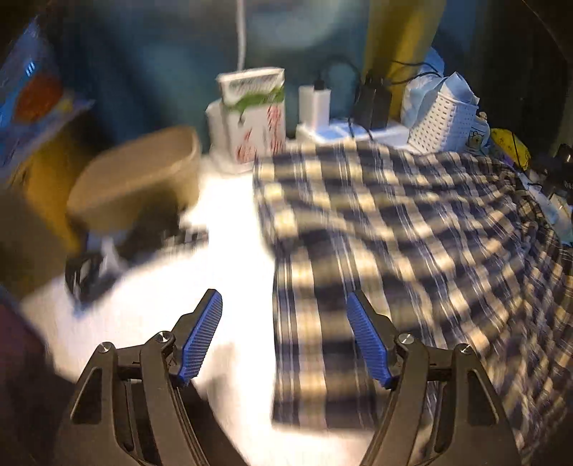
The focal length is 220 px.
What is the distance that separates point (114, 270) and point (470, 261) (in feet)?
1.04

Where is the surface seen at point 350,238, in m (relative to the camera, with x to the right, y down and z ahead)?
(0.047, 0.001, 0.148)

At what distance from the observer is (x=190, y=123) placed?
0.758 feet

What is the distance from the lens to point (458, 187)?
0.20m

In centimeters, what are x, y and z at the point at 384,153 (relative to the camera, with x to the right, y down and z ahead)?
(11.5, -9.5, 21.6)

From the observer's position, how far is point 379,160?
21.1 cm

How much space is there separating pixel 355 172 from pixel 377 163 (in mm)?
33

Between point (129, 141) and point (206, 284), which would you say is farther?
point (129, 141)

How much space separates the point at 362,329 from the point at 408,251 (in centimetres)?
10.1

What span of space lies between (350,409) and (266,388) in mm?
52

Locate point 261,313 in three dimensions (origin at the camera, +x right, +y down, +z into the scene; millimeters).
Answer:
(-14, 51, 141)

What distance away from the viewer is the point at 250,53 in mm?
179

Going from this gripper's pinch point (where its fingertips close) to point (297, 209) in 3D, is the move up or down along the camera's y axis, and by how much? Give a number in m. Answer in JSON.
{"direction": "up", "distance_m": 0.056}

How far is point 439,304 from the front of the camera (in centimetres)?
12.9

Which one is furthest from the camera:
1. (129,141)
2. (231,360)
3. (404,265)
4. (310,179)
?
(129,141)

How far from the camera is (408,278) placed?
0.472 ft

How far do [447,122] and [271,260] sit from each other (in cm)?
29.8

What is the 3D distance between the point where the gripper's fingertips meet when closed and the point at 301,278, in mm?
21

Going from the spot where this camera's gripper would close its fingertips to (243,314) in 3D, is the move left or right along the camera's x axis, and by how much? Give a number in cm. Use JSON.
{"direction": "left", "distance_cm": 2.7}

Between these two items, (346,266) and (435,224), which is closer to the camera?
(346,266)

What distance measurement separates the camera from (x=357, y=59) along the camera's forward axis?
0.626 feet

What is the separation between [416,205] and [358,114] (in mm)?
158

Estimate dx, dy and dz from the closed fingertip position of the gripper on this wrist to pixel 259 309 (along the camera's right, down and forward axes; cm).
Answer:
(-1.6, 1.4, 1.2)

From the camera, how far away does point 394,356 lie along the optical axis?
6.5cm

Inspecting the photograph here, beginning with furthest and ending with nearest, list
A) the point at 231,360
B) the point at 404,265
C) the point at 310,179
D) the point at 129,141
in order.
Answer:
the point at 129,141 > the point at 310,179 > the point at 404,265 > the point at 231,360

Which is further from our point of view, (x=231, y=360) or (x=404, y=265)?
(x=404, y=265)

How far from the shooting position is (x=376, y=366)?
68mm
